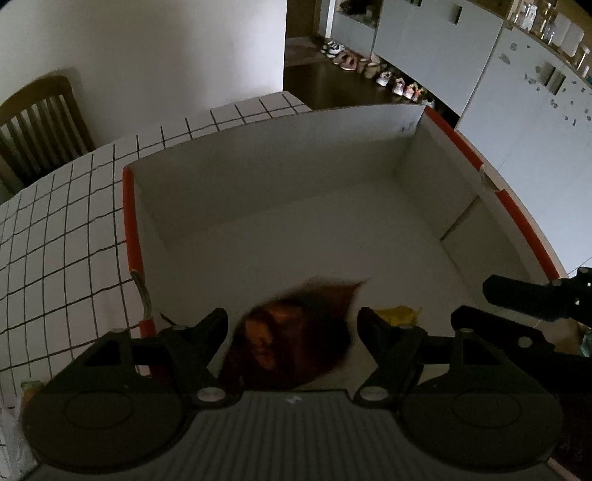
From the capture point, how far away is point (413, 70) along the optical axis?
62.34 inches

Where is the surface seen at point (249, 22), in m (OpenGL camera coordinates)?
(-0.153, 0.801, -0.735)

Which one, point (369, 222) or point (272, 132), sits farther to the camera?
point (369, 222)

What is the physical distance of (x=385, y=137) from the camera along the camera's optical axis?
0.25 m

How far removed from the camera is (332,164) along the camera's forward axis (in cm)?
26.0

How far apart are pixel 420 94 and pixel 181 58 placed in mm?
1697

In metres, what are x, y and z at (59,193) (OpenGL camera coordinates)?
(-0.328, 0.076, -0.280)

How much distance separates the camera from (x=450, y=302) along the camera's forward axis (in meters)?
0.24

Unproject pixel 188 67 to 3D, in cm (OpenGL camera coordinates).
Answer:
(-37.4, 64.7, -79.4)

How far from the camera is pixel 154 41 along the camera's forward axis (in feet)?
2.10

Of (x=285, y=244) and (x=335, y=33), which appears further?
(x=335, y=33)

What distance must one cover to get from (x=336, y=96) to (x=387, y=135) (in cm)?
176.5

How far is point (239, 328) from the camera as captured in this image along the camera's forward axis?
222 mm

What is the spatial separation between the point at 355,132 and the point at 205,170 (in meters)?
0.14

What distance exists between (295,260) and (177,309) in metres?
0.12

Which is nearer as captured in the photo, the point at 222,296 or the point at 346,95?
the point at 222,296

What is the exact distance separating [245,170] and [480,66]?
69.26 inches

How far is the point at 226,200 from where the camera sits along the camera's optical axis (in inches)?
9.52

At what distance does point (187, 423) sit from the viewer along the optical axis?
0.155ft

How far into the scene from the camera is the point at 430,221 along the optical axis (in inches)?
11.04

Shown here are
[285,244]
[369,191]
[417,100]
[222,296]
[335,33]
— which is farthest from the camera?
[335,33]

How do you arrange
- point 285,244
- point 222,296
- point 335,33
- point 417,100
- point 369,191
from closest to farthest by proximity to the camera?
point 222,296 → point 285,244 → point 369,191 → point 417,100 → point 335,33

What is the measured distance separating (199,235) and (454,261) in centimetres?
26.6
